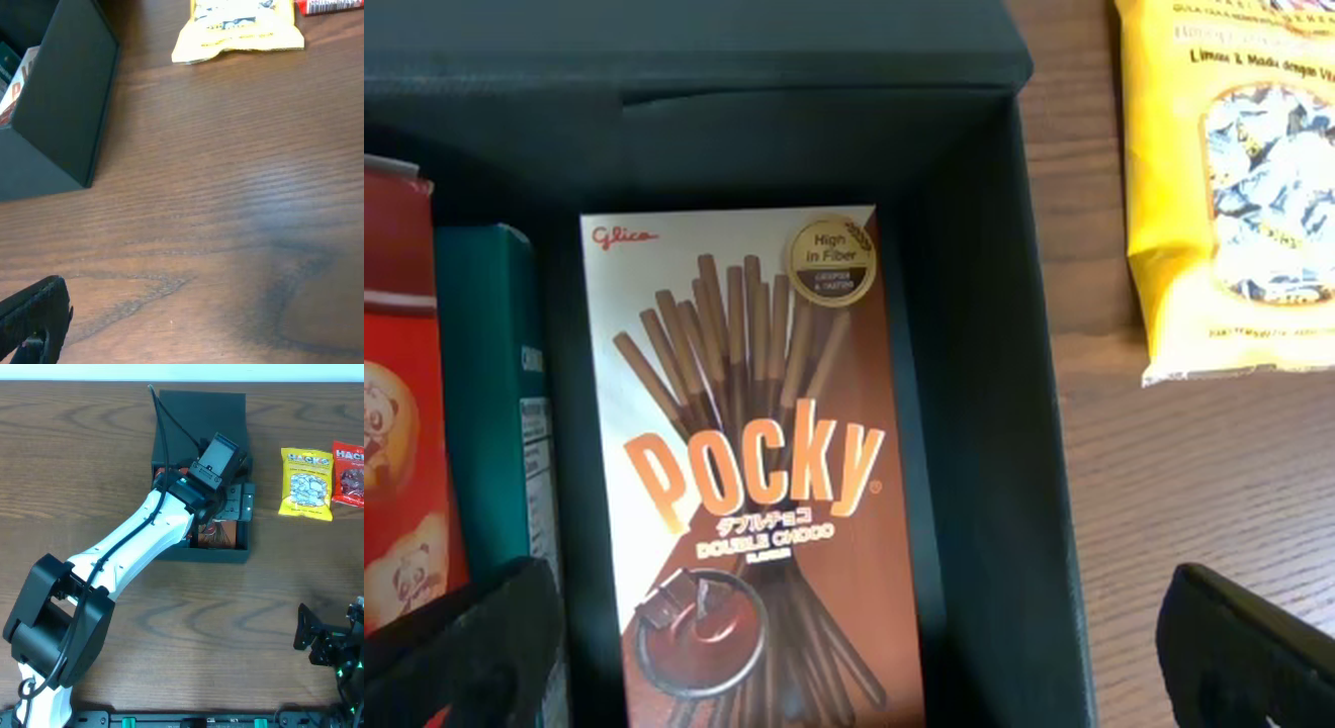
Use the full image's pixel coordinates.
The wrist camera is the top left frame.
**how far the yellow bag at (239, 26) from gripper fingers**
24.3 cm

